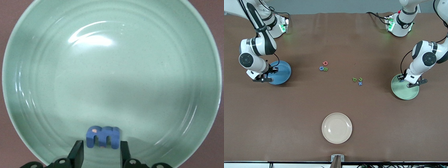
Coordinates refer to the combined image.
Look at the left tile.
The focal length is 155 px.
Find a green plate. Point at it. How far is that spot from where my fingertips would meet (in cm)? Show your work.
Where the fingertips would meet: at (101, 155), depth ≈ 16.4 cm
Green plate: at (109, 71), depth ≈ 15.8 cm
Forward = object depth − fingertip depth = 15.8 − 16.4 = -0.6 cm
Right of the fingertips ≈ 0.9 cm
Down from the fingertips ≈ -8.9 cm
Straight-line distance = √(forward² + right² + down²) = √((-0.6)² + 0.9² + (-8.9)²) = 9.0 cm
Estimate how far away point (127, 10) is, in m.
0.14
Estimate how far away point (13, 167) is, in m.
0.20
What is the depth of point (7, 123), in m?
0.18
